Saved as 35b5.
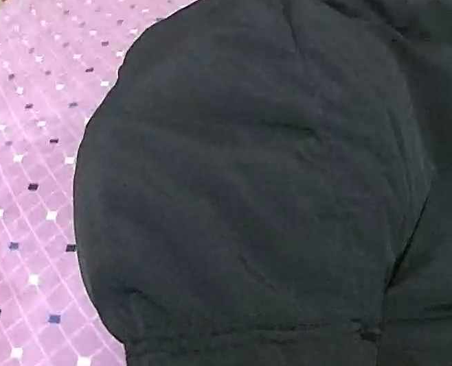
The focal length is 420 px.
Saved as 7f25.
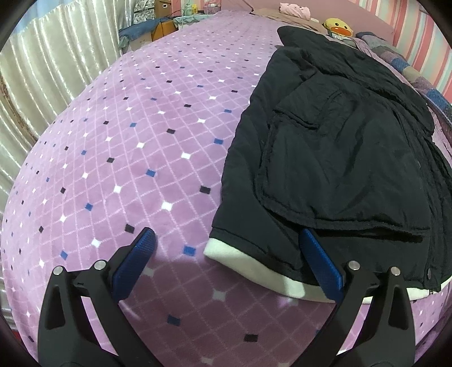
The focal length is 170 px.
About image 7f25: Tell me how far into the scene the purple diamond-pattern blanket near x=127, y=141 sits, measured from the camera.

Approx. 0.155 m.

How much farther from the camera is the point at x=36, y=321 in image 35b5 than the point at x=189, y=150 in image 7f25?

0.086 m.

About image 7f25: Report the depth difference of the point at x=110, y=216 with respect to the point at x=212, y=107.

Approx. -0.081 m.

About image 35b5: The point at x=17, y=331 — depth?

Approx. 0.236 m.

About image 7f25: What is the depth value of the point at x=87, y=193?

Approx. 0.119 m.

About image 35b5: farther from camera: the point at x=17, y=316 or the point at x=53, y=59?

The point at x=53, y=59.

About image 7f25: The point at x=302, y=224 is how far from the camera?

Approx. 0.106 m.

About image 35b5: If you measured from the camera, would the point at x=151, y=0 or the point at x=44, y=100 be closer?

The point at x=44, y=100.

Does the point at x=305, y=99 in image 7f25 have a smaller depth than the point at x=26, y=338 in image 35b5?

Yes.

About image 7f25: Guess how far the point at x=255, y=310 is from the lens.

Approx. 0.085 m.

